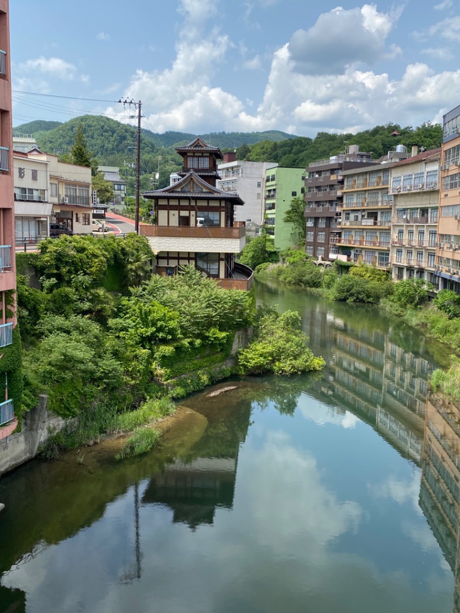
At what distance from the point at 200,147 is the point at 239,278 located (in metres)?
9.90

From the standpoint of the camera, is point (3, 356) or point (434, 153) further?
point (434, 153)

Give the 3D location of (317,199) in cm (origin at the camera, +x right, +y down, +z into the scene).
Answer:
(1171, -1432, 7294)

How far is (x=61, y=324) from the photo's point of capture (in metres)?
22.5

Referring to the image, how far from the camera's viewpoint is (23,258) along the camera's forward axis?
24.3 metres

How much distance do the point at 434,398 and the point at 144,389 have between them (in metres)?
14.6

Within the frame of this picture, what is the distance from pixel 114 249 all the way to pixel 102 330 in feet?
21.3

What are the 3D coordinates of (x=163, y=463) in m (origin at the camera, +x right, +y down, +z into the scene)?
(-2.43, 5.72, 19.95)

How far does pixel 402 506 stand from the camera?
58.4 ft

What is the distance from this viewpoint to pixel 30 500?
1688 cm

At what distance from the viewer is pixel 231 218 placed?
40.0 m

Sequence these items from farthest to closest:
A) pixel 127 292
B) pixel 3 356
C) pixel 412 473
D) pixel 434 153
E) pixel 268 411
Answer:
pixel 434 153
pixel 127 292
pixel 268 411
pixel 412 473
pixel 3 356

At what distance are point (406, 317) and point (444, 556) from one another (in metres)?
32.6

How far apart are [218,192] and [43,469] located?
22.0 meters

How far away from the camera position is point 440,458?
21.2m

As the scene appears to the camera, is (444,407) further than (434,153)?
No

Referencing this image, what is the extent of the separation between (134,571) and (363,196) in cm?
5494

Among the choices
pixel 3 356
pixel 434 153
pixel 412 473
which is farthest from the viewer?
pixel 434 153

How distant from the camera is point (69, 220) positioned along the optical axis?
139 feet

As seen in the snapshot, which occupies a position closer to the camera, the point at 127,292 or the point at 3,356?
the point at 3,356

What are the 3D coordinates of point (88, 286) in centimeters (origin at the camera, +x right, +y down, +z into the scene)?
(-672, -97, 2600)

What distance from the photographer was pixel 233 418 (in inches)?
960

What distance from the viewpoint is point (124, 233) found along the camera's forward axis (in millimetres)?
42125
